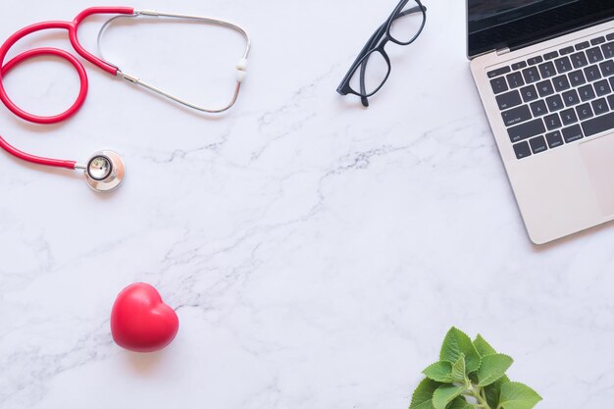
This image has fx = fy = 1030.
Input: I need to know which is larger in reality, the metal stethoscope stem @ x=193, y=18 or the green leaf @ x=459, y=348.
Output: The metal stethoscope stem.
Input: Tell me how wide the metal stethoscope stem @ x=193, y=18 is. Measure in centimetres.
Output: 9.5 centimetres.
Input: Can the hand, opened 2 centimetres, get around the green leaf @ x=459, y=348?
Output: No.
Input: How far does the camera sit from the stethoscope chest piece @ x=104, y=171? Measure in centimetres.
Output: 111.3 centimetres.
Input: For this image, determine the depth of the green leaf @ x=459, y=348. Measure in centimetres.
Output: 108.7 centimetres.
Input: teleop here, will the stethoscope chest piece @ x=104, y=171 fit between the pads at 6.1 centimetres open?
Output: Yes.
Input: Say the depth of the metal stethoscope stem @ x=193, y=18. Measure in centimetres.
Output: 113.8 centimetres.
